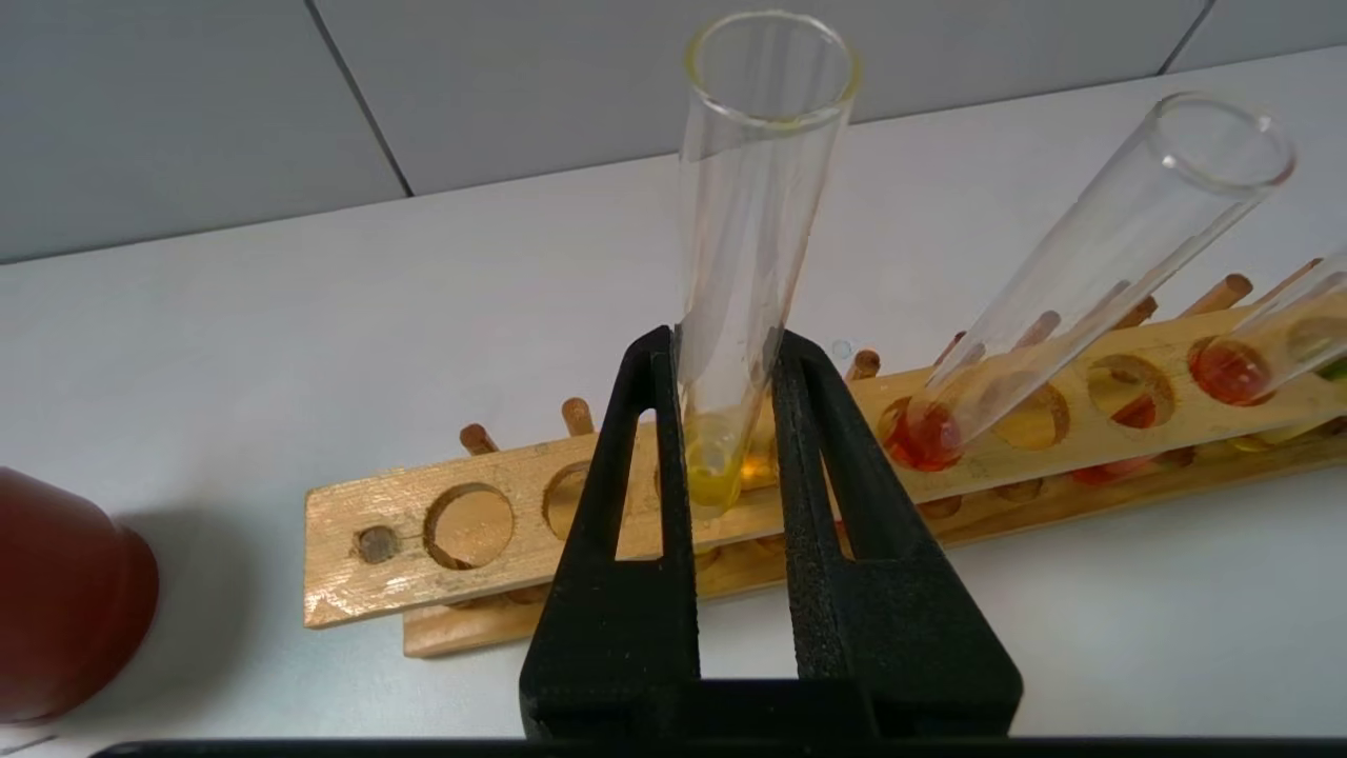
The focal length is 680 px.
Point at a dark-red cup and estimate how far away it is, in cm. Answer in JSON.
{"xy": [63, 611], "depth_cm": 21.0}
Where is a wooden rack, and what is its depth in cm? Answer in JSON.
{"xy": [347, 590], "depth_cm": 16.6}
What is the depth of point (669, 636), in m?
0.074
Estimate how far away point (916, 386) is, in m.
0.183
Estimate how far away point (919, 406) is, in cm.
17.1
